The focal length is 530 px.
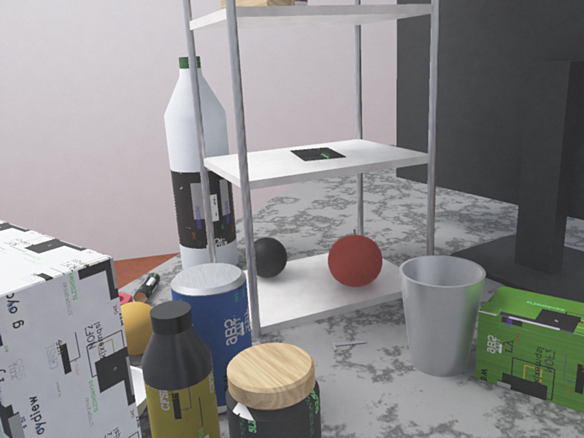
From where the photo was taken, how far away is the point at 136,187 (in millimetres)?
2730

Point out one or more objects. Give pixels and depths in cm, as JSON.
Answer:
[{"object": "bottle", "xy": [190, 174], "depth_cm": 74.7}, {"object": "jar", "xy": [273, 393], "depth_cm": 30.6}, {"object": "card", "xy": [317, 154], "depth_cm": 68.1}]

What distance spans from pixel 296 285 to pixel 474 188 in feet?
1.06

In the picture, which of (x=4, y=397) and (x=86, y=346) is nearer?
(x=4, y=397)

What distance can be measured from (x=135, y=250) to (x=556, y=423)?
2602 millimetres

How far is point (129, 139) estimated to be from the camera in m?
2.66

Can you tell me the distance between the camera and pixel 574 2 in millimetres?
628

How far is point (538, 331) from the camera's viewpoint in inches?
17.83

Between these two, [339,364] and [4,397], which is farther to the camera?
[339,364]

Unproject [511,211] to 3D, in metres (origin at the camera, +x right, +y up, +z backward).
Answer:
(0.420, 0.015, -1.012)

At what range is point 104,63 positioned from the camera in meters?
2.54

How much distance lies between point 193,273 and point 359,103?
417 mm

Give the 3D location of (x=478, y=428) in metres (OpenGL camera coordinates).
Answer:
(0.154, -0.173, -0.436)

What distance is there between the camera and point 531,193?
0.70m

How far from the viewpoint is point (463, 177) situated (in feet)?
2.71

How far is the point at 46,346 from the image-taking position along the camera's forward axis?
24.4 centimetres

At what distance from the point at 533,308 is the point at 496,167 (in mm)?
339

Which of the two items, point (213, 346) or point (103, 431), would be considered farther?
point (213, 346)
